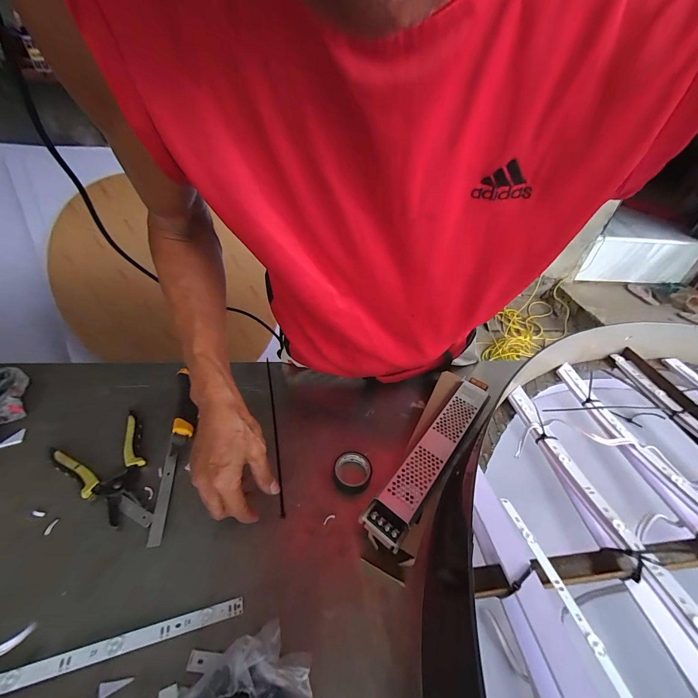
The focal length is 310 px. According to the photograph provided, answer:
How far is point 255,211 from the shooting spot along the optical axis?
22.9 cm

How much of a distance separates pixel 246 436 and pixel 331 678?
235 mm

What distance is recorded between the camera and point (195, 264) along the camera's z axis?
0.377 m

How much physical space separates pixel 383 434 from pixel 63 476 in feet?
1.421

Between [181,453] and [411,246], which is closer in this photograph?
[411,246]

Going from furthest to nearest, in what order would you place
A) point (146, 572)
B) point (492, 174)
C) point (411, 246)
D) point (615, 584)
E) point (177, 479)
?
point (177, 479) > point (146, 572) > point (615, 584) > point (411, 246) > point (492, 174)

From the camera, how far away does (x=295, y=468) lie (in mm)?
435

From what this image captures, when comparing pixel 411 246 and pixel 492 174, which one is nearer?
pixel 492 174

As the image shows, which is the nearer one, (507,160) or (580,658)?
(507,160)

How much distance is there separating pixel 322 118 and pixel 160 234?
0.278 meters

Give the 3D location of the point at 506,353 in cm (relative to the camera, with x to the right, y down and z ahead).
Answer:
(93.2, 2.7, 186.1)

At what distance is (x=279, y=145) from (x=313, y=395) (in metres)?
0.399

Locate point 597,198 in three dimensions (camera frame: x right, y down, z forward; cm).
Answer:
(14.6, -8.8, 18.4)

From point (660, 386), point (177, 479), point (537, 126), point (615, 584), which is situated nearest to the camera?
point (537, 126)

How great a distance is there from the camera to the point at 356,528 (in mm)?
386

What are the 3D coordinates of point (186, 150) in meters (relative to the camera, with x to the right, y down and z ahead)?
(-0.104, -0.127, 0.201)

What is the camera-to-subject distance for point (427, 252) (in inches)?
9.31

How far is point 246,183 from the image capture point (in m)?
0.215

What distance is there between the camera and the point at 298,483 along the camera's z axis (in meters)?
0.421

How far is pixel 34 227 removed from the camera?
4.087 feet

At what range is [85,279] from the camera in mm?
1252

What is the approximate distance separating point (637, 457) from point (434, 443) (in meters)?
0.246

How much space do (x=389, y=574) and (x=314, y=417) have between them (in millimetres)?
228
